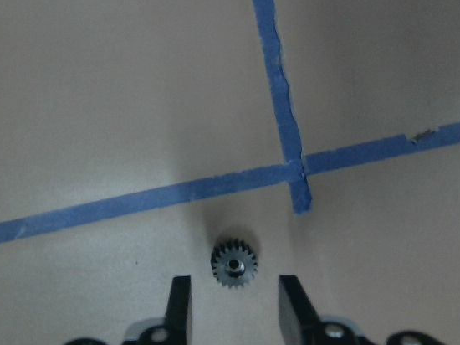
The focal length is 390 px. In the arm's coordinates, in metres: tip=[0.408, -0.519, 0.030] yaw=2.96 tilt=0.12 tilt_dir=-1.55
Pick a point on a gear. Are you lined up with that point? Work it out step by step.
Gear: pixel (234, 264)
Going straight down, the gripper lands at: (231, 277)
Offset right in the image ~ 0.002 m
Offset up in the image ~ 0.006 m
Image right, in the arm's axes = (cos(yaw), sin(yaw)) = (cos(2.96), sin(2.96)) = (-0.984, 0.181)
Image up, in the arm's axes = (-sin(yaw), cos(yaw)) = (-0.181, -0.984)
Move = offset right * image right + offset up * image up = 0.002 * (-0.984, 0.181) + 0.006 * (-0.181, -0.984) = (-0.003, -0.006) m
Goal = tip + move = (0.408, -0.519) + (-0.003, -0.006) = (0.405, -0.525) m
Length of the move = sqrt((-0.003)**2 + (-0.006)**2) = 0.007 m
Lined up (within 0.02 m)? 0.007 < 0.02, so yes
